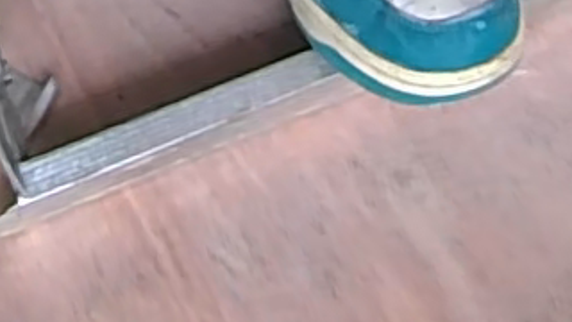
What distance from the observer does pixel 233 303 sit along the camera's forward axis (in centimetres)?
48.7

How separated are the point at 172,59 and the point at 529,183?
193 millimetres

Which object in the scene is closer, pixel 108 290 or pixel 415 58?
pixel 415 58

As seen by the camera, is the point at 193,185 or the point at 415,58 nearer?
the point at 415,58

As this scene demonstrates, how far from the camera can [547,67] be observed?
556 mm

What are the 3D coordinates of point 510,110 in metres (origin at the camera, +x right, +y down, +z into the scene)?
(0.116, -0.027, 0.542)

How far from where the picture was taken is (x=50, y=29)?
531mm

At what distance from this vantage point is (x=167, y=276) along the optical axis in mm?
490

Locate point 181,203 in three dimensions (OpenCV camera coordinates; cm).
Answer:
(-5.2, 2.1, 50.5)

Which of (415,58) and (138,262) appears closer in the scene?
(415,58)

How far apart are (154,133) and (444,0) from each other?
0.460 ft

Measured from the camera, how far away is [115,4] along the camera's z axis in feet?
1.78

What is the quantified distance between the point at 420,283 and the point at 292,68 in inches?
4.77

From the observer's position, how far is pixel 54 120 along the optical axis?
0.51 meters

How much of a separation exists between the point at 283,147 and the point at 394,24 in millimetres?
107

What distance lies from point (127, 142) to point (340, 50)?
105 millimetres

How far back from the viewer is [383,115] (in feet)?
1.74

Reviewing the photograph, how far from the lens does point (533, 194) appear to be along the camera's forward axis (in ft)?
1.73

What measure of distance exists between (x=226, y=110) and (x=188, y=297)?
92mm

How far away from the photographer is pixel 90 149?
17.88 inches

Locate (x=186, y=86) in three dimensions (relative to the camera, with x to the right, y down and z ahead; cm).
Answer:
(-5.2, -3.9, 52.6)
